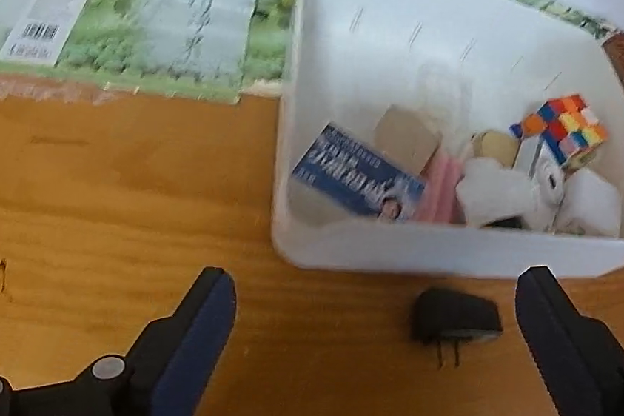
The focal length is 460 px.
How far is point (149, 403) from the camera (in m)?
0.065
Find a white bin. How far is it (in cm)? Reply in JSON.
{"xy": [384, 32], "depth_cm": 41.9}
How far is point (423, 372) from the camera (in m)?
0.269
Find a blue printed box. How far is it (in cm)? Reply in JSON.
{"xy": [339, 165], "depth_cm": 29.0}
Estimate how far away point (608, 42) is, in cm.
46.1
